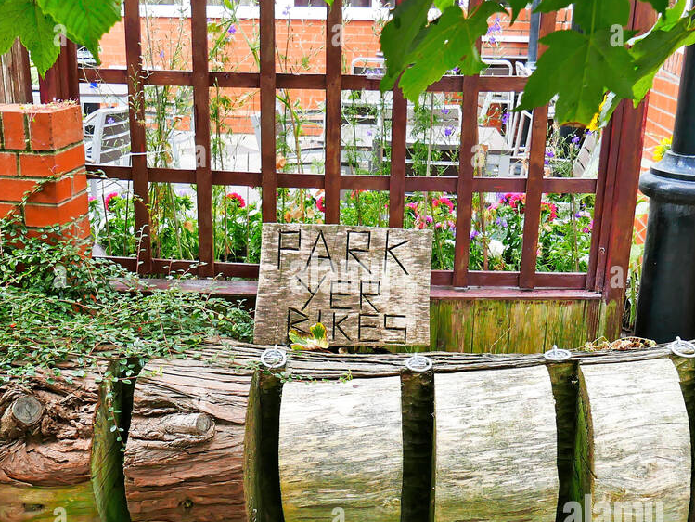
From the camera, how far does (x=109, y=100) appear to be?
621 cm

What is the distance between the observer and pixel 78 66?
3704 millimetres

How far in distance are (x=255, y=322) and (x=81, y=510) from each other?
106 cm

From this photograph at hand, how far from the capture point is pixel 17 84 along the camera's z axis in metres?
3.47

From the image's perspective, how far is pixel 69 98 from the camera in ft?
12.0

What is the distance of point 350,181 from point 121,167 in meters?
1.03

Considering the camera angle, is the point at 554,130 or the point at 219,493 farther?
the point at 554,130

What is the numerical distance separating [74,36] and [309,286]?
260 cm

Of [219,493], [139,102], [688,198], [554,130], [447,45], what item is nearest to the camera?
[447,45]

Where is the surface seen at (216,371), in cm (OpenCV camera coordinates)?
(-45, 38, 286)

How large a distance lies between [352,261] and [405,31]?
8.35ft

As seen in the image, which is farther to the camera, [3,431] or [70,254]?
[70,254]

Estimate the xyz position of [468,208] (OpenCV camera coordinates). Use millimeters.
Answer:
(520, -223, 3621)

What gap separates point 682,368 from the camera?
2960mm

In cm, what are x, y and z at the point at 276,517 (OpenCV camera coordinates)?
(-27, 95, 303)

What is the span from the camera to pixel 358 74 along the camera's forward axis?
364 centimetres

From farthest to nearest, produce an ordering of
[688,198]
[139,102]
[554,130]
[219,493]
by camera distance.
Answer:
1. [554,130]
2. [139,102]
3. [688,198]
4. [219,493]

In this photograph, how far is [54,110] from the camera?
3370 millimetres

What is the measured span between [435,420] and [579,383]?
548 mm

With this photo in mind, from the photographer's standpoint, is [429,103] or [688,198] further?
[429,103]

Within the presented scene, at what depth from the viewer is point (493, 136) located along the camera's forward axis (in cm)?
516

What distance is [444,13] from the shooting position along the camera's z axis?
109 centimetres

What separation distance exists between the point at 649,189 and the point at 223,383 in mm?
1791
